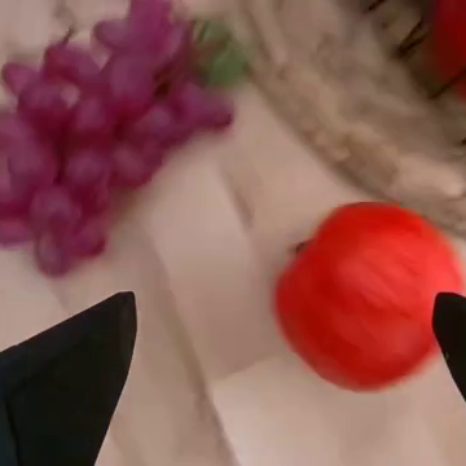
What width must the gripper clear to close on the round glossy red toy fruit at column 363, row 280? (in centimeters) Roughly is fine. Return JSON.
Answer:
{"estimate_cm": 6}
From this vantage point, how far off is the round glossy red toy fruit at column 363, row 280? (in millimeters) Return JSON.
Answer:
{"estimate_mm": 139}
